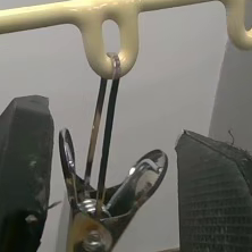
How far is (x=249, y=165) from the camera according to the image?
8.5cm

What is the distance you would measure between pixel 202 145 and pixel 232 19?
52 millimetres

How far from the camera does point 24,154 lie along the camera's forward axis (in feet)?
0.25

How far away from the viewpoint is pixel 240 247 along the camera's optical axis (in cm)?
7.5

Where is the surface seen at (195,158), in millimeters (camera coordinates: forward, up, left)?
(100, -7, -15)

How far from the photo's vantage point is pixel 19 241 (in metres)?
0.07

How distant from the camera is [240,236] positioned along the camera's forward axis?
76 mm

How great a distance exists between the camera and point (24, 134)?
8.0 centimetres

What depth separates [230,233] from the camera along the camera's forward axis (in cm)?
7.9

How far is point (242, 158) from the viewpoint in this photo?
87 millimetres

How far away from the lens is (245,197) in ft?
0.26

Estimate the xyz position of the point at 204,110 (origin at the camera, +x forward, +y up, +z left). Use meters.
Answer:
(0.957, 0.033, -0.163)

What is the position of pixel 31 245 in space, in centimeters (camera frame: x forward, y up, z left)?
(6.9, -1.9, 1.5)

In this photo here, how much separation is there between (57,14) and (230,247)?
0.07 meters
